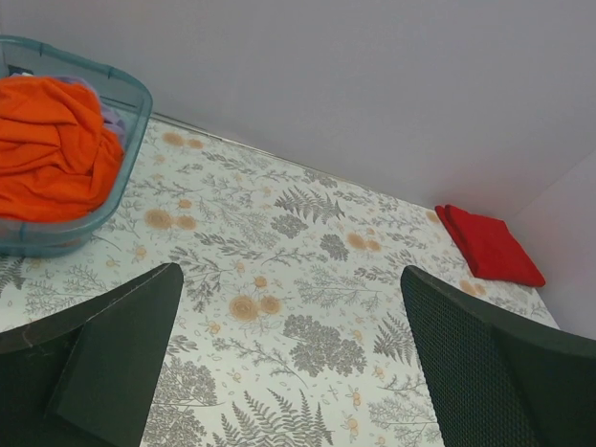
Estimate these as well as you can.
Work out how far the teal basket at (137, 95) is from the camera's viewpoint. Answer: about 24.0 in
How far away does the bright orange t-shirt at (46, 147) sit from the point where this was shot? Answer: about 17.9 in
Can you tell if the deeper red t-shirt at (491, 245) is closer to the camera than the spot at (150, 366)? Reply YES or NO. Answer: NO
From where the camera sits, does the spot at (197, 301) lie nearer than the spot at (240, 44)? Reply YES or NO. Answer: YES
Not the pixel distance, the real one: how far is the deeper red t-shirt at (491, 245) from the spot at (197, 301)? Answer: about 28.0 in
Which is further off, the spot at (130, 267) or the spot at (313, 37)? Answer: the spot at (313, 37)
